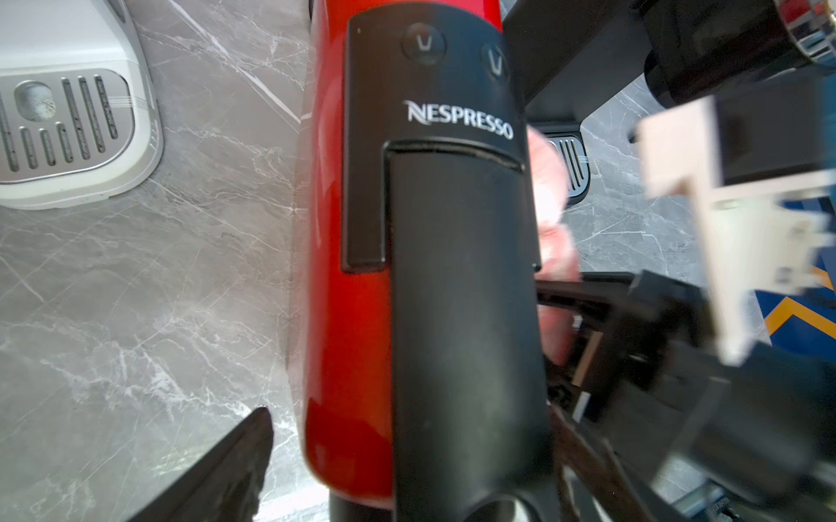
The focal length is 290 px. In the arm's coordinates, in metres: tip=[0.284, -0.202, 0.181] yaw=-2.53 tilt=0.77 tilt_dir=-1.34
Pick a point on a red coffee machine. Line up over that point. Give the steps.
Red coffee machine: at (428, 439)
Spot straight below the gripper: (409, 421)
Gap right in the picture ≈ -0.005 m (measured in the arm's xy plane; from this camera angle, the point appears right of the landing spot)
Gap up in the picture ≈ 0.003 m
Picture right, in the arm's axes = (cos(yaw), sin(yaw)) = (cos(-2.53), sin(-2.53)) = (-0.819, -0.574)
Picture up, in the arm's axes = (-sin(yaw), cos(yaw)) = (0.574, -0.819)
Move = gap right * picture right + gap up * picture up = -0.005 * (-0.819, -0.574) + 0.003 * (0.574, -0.819) = (0.006, 0.000) m
Target = tip + move = (0.284, -0.202) + (0.006, 0.000) = (0.290, -0.202) m
Length of the move = sqrt(0.006^2 + 0.000^2) = 0.006 m
Lined up already (within 0.02 m)? 0.006 < 0.02, so yes
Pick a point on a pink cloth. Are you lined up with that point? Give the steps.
Pink cloth: at (550, 175)
Spot straight below the gripper: (409, 421)
Gap right in the picture ≈ 0.084 m
Gap up in the picture ≈ 0.102 m
Picture right, in the arm's axes = (cos(yaw), sin(yaw)) = (cos(-2.53), sin(-2.53)) = (-0.819, -0.574)
Picture up, in the arm's axes = (-sin(yaw), cos(yaw)) = (0.574, -0.819)
Move = gap right * picture right + gap up * picture up = 0.084 * (-0.819, -0.574) + 0.102 * (0.574, -0.819) = (-0.010, -0.132) m
Target = tip + move = (0.284, -0.202) + (-0.010, -0.132) = (0.274, -0.334) m
Length of the move = sqrt((-0.010)^2 + (-0.132)^2) = 0.132 m
Lined up (within 0.02 m)? 0.132 >= 0.02, so no
